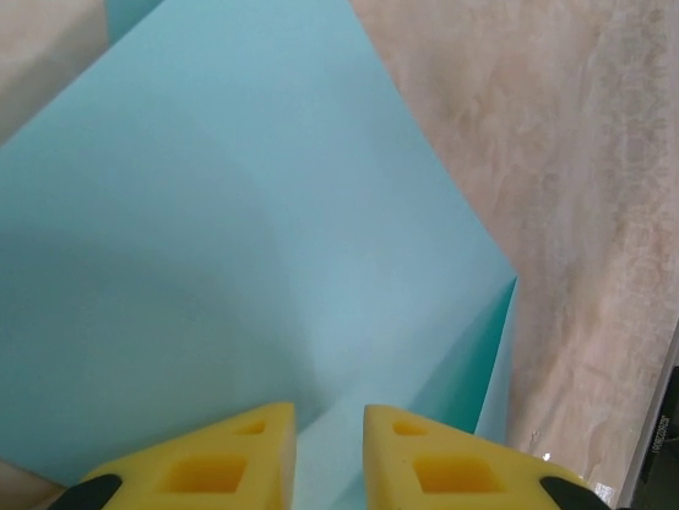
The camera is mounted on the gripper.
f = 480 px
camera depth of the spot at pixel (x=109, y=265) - 0.072 meters
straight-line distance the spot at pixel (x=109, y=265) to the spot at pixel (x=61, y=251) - 0.007 meters
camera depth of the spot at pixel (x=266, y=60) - 0.092 meters
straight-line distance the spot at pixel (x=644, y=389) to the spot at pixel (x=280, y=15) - 0.395 meters
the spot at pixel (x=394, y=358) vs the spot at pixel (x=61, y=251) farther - The spot at pixel (x=394, y=358)
